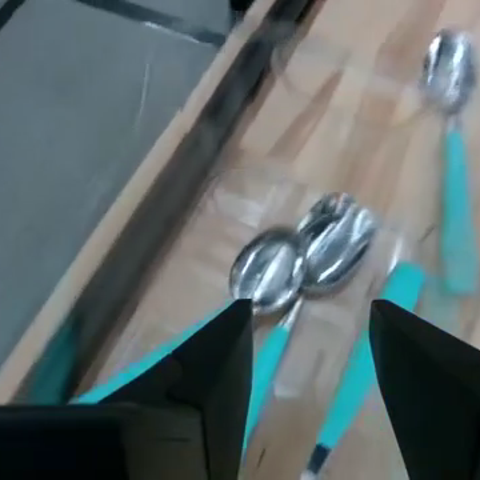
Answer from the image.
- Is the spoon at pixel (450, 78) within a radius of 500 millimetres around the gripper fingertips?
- yes
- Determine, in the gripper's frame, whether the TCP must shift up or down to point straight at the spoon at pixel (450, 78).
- up
